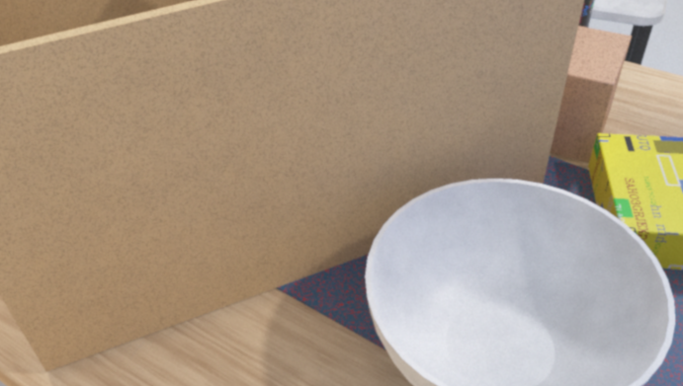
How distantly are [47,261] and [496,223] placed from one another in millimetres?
282

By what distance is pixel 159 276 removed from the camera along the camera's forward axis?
1.365 ft

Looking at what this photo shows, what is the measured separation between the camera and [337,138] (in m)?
0.406

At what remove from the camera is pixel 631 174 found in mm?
490

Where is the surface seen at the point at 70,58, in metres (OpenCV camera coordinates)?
(-0.125, -0.062, 0.305)

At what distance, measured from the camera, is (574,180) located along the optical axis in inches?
21.24

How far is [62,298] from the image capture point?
0.394m

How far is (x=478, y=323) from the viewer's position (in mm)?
438

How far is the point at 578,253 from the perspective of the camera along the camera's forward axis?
43.6cm

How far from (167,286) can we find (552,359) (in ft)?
0.799

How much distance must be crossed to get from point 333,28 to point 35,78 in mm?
150

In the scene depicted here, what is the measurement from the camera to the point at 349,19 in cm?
35.6

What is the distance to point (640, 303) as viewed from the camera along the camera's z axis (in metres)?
0.396

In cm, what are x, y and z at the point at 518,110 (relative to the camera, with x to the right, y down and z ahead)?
(12.1, -5.7, 46.0)

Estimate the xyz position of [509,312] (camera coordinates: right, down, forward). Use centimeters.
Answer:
(11.0, 7.8, 44.4)

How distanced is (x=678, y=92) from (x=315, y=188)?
39.4 centimetres

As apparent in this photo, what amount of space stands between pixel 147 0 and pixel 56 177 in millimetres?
272

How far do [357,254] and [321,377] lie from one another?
0.325 ft
